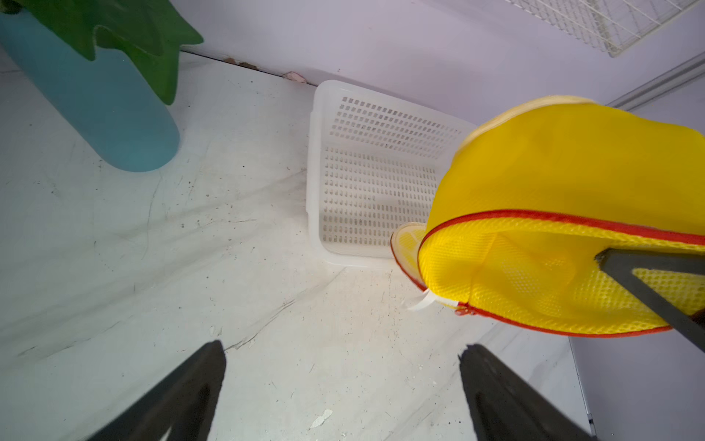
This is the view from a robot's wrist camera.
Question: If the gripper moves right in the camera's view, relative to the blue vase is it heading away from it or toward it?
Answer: Away from it.

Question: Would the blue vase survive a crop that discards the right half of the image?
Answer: Yes.

